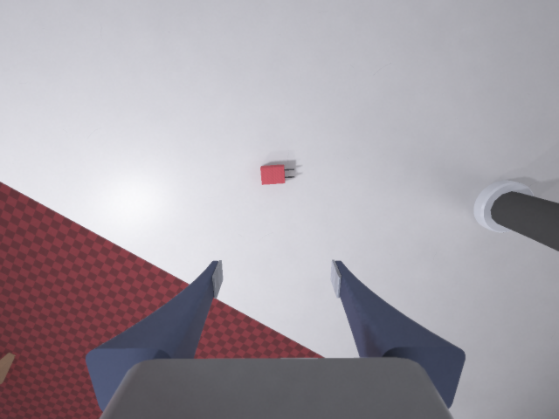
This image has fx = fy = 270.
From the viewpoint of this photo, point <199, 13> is 39 cm away.
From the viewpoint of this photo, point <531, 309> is 53 cm away.
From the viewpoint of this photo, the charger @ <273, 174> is 43 cm away.
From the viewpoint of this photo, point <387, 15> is 39 cm away.
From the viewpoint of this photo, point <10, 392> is 154 cm away.
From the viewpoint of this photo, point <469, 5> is 38 cm away.
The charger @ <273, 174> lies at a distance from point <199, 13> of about 26 cm.
